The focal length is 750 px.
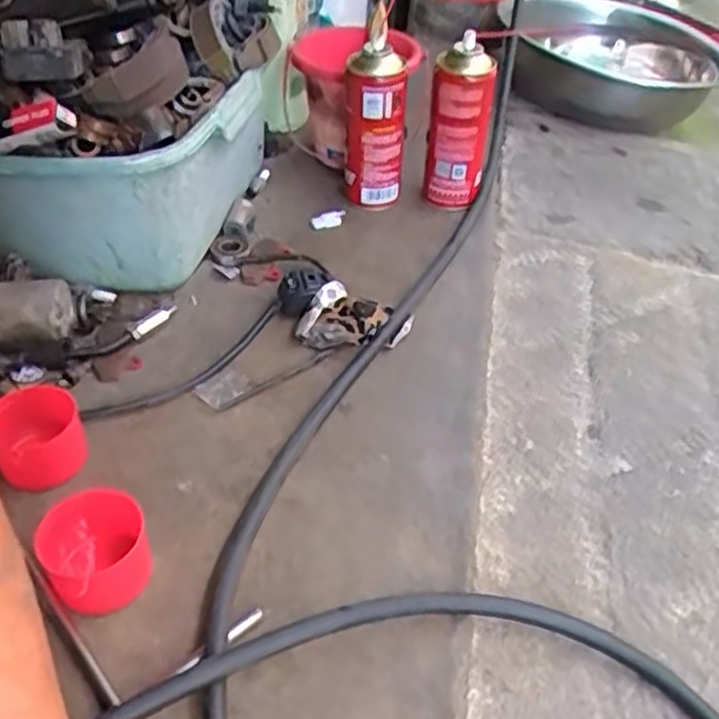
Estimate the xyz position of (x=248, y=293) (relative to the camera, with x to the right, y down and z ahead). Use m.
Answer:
(-0.114, -0.068, 0.766)

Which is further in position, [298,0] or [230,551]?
[298,0]

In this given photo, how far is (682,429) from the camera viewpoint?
66.7 centimetres

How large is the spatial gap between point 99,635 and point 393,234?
0.534 metres

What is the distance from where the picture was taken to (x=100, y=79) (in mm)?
633

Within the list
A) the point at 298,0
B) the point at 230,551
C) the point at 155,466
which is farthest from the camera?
the point at 298,0

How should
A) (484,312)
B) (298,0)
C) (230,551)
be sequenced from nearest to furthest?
(230,551) → (484,312) → (298,0)

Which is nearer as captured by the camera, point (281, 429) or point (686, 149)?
point (281, 429)

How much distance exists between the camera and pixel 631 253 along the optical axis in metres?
0.869

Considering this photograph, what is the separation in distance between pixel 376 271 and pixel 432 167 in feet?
0.574

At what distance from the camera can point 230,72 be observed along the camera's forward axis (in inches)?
29.65

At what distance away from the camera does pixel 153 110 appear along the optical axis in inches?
25.77

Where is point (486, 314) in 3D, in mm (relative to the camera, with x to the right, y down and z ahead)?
(128, -45, 748)

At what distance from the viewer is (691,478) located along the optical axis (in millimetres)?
624

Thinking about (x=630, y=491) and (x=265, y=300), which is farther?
(x=265, y=300)

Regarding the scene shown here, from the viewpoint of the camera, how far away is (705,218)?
3.077 feet

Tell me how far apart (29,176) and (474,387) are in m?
0.419

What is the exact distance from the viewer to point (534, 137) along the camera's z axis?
105.7 cm

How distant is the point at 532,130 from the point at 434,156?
0.873ft

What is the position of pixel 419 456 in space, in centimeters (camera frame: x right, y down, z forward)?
(4.7, 7.7, 59.4)

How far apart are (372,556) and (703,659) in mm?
234

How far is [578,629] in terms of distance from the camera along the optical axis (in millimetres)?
492

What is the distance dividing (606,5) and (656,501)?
1070 mm
